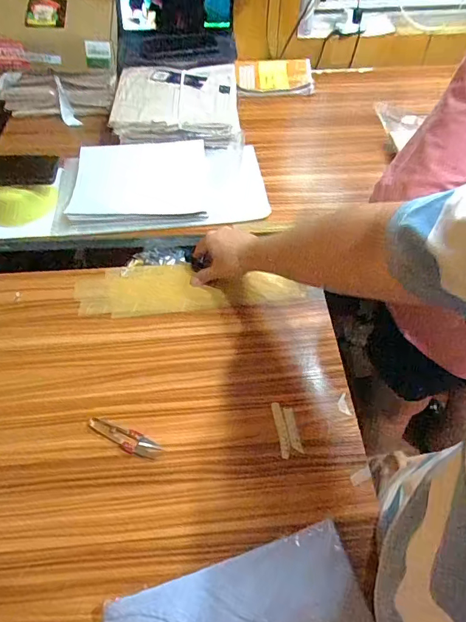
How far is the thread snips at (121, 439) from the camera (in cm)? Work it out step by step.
Edges: (87, 425), (160, 452)
Actual span: about 10.2 cm
Span in pixels = sqrt((160 - 87)^2 + (452 - 425)^2) = 78 px
Focal length: about 430 px
Depth = focal length * actual span / span in pixels = 430 * 10.2 / 78 = 56.2 cm
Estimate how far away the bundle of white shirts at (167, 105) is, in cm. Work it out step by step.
Edges: (109, 116), (238, 111)
Actual span: about 28.1 cm
Span in pixels = sqrt((238 - 109)^2 + (116 - 111)^2) = 129 px
Depth = focal length * actual span / span in pixels = 430 * 28.1 / 129 = 93.7 cm
